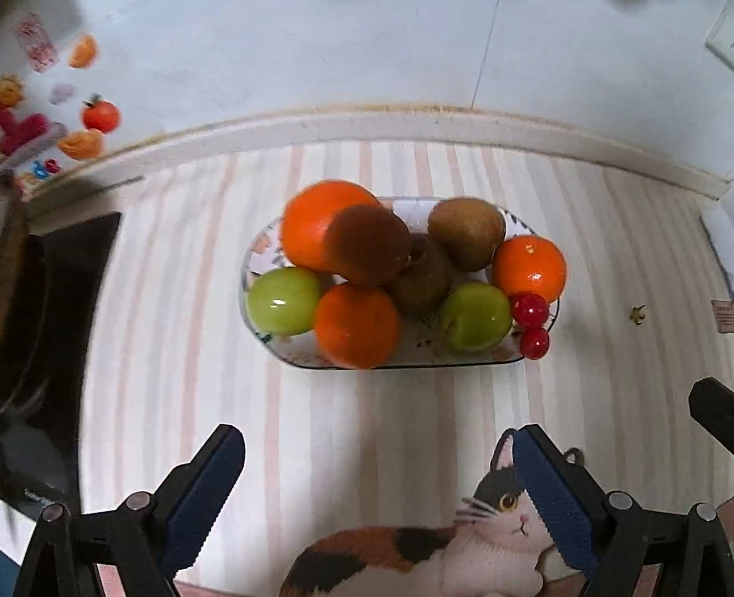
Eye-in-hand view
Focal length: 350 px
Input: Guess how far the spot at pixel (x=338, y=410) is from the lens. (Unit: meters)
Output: 0.272 meters
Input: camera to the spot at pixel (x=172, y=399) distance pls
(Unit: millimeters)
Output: 275 millimeters
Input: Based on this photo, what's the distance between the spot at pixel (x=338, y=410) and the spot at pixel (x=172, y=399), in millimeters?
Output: 157 millimeters
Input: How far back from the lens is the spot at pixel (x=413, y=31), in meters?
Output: 0.262 meters
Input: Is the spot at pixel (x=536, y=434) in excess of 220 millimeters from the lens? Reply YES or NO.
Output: NO
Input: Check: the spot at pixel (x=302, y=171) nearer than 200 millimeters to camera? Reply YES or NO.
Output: NO
